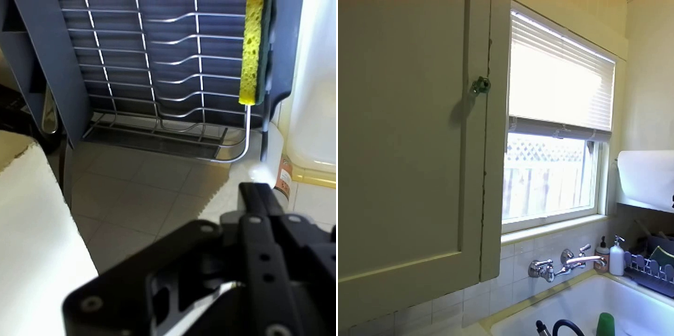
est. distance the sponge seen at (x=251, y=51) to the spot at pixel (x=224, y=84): 177 millimeters.
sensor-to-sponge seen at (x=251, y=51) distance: 348 millimeters.
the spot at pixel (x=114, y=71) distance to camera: 589 millimeters.
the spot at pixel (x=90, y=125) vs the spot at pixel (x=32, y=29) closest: The spot at pixel (x=32, y=29).
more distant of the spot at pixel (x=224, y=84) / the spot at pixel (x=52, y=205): The spot at pixel (x=224, y=84).
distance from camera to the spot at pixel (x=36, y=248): 323 millimeters.
